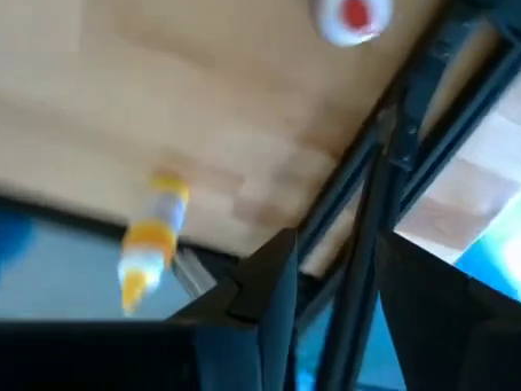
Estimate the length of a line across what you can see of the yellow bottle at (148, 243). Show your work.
Physical span ≈ 3.5 cm
Opposite edges: (126, 233), (173, 254)
Span in pixels = √((173 - 126)² + (254 - 233)²) = 51 px
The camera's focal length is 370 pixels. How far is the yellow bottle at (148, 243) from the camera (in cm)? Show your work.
Distance = focal length × physical span / span in pixels = 370 × 3.5 / 51 = 25.4 cm
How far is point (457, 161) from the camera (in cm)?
32.0
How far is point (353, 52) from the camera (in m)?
0.263
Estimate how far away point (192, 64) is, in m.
0.261
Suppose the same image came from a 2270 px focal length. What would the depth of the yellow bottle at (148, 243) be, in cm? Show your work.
Distance = focal length × physical span / span in pixels = 2270 × 3.5 / 51 = 155.8 cm
